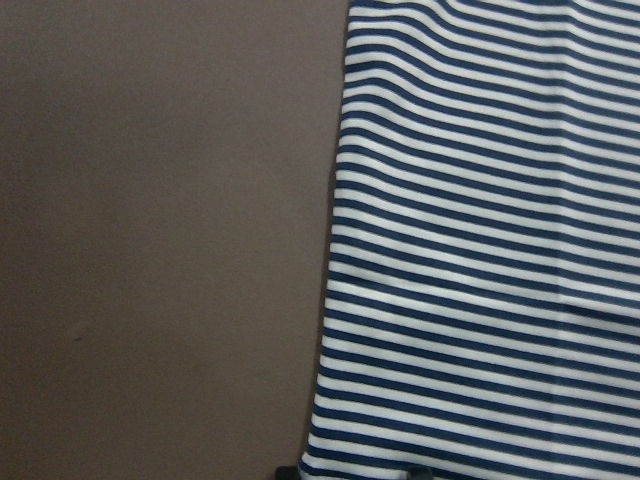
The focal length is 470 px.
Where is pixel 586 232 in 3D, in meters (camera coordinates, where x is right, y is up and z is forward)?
(0.101, 0.004, 0.176)

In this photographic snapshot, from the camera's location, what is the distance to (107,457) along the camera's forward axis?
16.0cm

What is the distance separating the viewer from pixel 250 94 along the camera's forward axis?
0.178m

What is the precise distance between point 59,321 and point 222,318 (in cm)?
5.8

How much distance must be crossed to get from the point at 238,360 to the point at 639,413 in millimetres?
146

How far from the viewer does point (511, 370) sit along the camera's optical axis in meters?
0.168

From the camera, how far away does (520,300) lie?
6.76 inches

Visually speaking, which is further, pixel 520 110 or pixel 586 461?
pixel 520 110

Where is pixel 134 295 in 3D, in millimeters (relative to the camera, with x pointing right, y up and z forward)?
(-67, -19, 167)

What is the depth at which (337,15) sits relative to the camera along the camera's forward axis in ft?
0.605

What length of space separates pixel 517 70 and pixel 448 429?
142 millimetres

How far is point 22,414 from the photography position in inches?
6.34

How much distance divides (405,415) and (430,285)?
4.7cm

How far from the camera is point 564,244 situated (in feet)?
0.575

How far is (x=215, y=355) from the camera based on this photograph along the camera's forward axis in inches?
6.52

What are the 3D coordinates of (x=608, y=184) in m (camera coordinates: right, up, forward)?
(0.111, 0.023, 0.179)

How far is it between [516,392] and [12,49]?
228 millimetres

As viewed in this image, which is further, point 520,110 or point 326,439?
point 520,110

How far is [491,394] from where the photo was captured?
0.166 metres

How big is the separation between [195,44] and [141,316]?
0.105 meters
